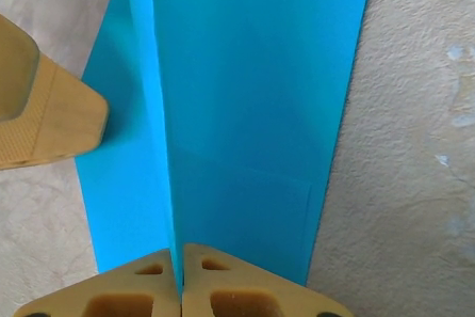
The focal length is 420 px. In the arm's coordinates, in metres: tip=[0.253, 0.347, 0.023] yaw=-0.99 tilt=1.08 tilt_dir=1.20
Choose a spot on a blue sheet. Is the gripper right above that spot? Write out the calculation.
Blue sheet: at (232, 22)
Spot straight below the gripper: (223, 265)
Offset right in the image ≈ 0.012 m
Offset up in the image ≈ 0.058 m
Image right, in the arm's axes = (cos(yaw), sin(yaw)) = (cos(-0.99), sin(-0.99)) = (0.549, -0.836)
Image up, in the arm's axes = (-sin(yaw), cos(yaw)) = (0.836, 0.549)
Move = offset right * image right + offset up * image up = 0.012 * (0.549, -0.836) + 0.058 * (0.836, 0.549) = (0.055, 0.022) m
Goal = tip + move = (0.253, 0.347) + (0.055, 0.022) = (0.308, 0.369) m
Length of the move = sqrt(0.055^2 + 0.022^2) = 0.059 m
Lined up (within 0.02 m)? 0.059 >= 0.02, so no
